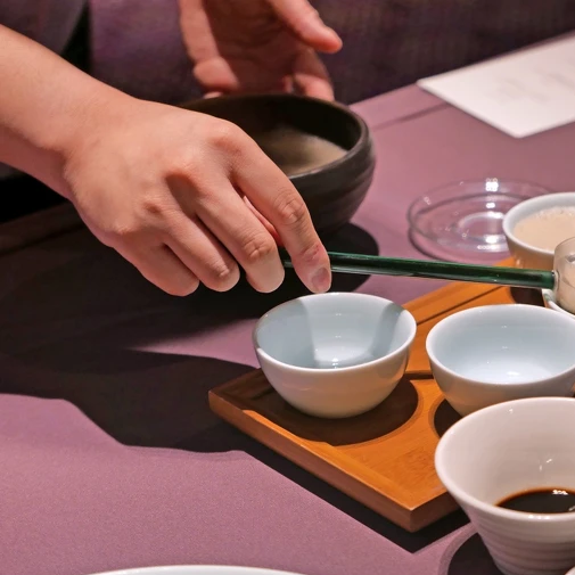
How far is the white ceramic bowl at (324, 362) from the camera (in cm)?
98.7
